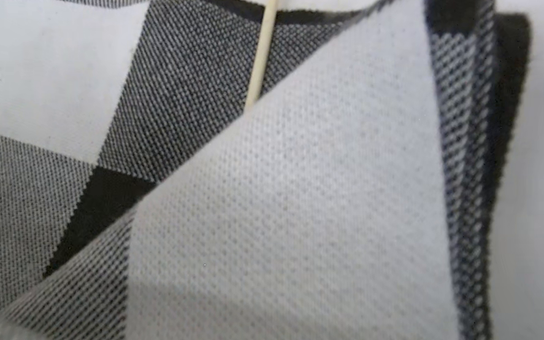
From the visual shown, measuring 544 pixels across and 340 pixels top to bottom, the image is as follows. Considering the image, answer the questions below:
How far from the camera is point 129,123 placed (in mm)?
163

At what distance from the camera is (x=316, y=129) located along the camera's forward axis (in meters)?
0.109

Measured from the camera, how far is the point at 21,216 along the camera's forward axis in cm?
15.1

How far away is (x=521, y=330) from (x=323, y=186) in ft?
0.206

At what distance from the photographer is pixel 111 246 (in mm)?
108

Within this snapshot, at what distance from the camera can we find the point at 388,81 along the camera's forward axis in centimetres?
11.0

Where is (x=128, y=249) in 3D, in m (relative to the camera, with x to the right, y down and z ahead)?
(-0.039, 0.020, 0.106)

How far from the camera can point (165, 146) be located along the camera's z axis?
154mm

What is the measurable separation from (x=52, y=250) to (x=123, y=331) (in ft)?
0.211

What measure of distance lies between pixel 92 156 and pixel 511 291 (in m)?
0.144

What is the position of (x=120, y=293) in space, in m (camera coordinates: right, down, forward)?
(-0.040, 0.030, 0.102)

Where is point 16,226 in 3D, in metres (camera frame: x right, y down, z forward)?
(-0.103, 0.021, 0.149)

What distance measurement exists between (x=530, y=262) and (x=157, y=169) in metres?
0.116

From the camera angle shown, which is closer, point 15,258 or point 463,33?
point 463,33

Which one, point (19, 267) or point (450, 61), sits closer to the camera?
point (450, 61)

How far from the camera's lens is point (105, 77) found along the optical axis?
0.177 metres

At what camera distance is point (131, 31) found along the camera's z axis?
0.187 metres

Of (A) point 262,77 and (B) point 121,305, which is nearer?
(B) point 121,305

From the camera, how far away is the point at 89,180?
154 millimetres

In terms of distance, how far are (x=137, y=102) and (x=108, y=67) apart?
0.089 feet
